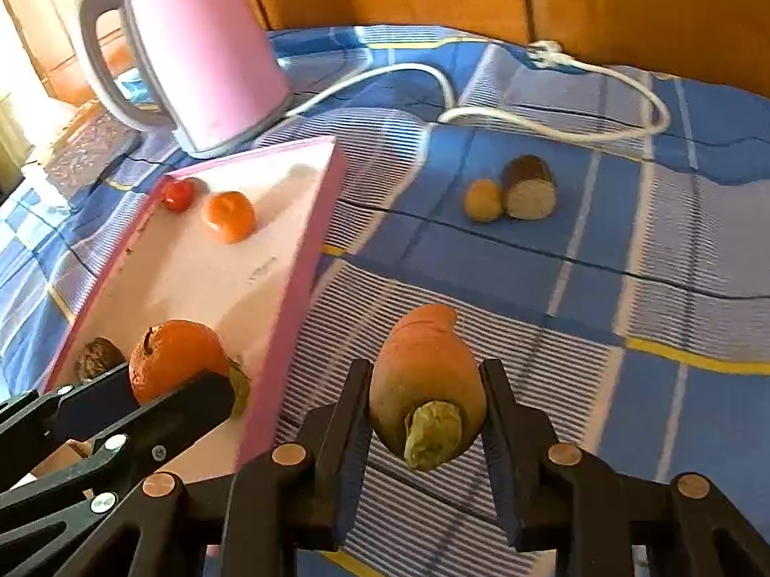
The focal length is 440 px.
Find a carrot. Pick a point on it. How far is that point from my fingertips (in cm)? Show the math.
Where the fingertips would meet: pixel (427, 374), depth ≈ 12.9 cm
Carrot: pixel (428, 377), depth ≈ 9.7 cm
Ahead = object depth - fingertip depth = 9.7 - 12.9 = -3.2 cm
Right of the fingertips ≈ 0.0 cm
Down from the fingertips ≈ -0.8 cm
Total distance = √(ahead² + right² + down²) = √((-3.2)² + 0.0² + (-0.8)²) = 3.3 cm
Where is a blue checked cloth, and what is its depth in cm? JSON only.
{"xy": [754, 269], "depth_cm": 21.0}
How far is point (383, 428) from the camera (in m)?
0.096
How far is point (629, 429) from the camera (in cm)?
17.4
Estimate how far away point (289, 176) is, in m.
0.351
